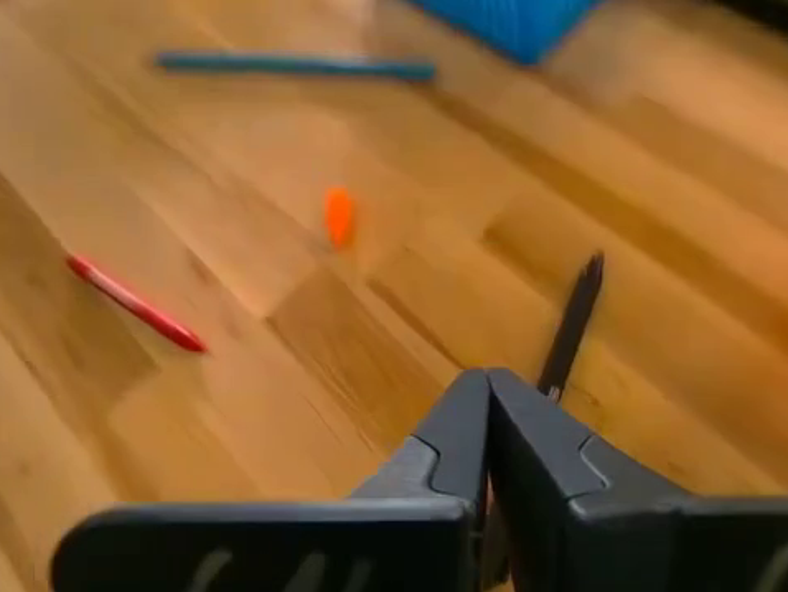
Sweeping your eyes across this photo in one direction, from which side, right or left, should you start so that the orange-pink eraser is seen before the red crayon?
right
Counting pixel columns from the left edge, does the red crayon sit in a higher-numbered column than the orange-pink eraser?
no
